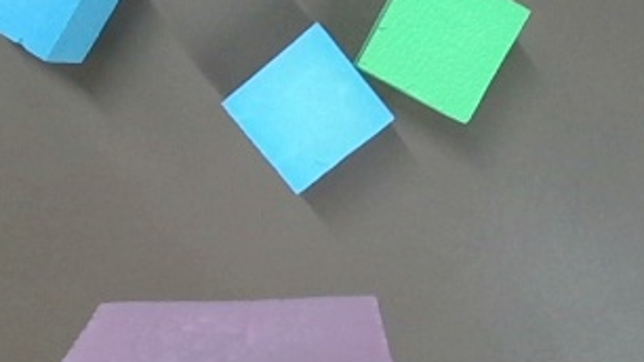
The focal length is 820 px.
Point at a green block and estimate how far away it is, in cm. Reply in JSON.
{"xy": [445, 32], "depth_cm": 38.3}
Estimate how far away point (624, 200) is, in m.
0.454
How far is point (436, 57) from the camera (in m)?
0.385
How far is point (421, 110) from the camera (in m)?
0.452
